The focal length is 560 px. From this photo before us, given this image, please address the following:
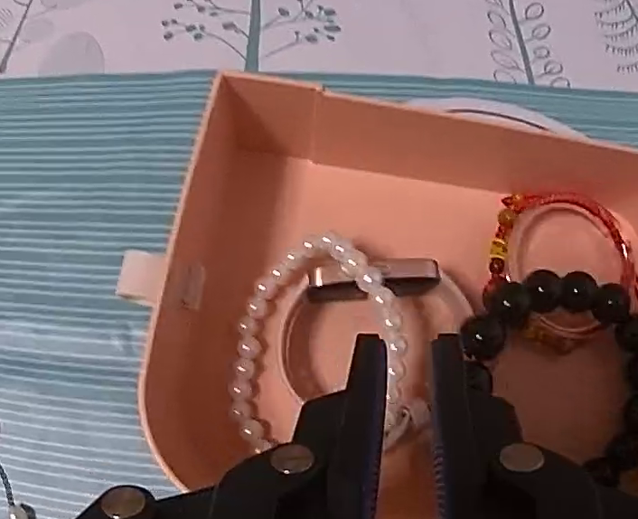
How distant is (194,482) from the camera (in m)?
0.14

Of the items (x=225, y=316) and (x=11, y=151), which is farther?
(x=11, y=151)

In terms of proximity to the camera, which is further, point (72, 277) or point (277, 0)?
point (277, 0)

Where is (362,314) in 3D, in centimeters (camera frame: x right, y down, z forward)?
(1.5, 1.9, 19.6)

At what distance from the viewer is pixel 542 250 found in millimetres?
205

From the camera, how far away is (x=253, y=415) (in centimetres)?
18.2

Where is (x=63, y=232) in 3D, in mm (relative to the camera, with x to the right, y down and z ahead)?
(-102, -8, 205)

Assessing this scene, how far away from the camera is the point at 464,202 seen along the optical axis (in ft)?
0.69

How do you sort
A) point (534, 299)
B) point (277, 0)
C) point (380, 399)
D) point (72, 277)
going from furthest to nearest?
point (277, 0) → point (72, 277) → point (534, 299) → point (380, 399)

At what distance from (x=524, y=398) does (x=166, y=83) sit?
19.3 centimetres

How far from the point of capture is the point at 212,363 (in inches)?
7.06

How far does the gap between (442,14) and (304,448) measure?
0.750ft

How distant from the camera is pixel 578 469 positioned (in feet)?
0.24

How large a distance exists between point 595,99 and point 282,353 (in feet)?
0.61

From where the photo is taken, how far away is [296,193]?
0.21 meters

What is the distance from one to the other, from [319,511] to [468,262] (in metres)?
0.14

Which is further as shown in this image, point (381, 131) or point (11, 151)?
point (11, 151)

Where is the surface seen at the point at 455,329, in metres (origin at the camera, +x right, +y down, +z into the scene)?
(0.048, 0.026, 0.194)

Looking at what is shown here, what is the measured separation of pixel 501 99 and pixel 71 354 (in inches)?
8.19

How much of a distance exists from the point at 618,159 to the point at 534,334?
0.233 feet

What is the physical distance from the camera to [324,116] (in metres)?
0.18

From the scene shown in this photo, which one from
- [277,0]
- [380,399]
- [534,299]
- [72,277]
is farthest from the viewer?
[277,0]

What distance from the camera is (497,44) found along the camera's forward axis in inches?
9.52
